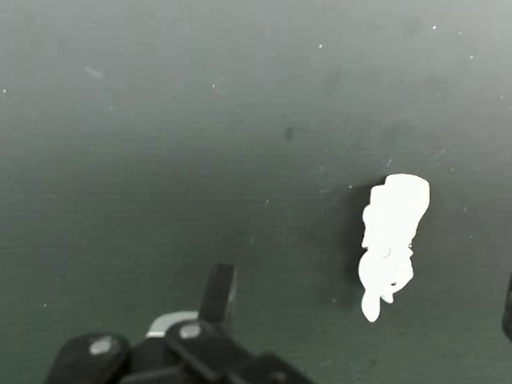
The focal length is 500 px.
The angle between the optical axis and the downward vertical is 21°.
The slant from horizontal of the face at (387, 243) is 14°.
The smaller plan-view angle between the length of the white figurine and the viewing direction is 8°.
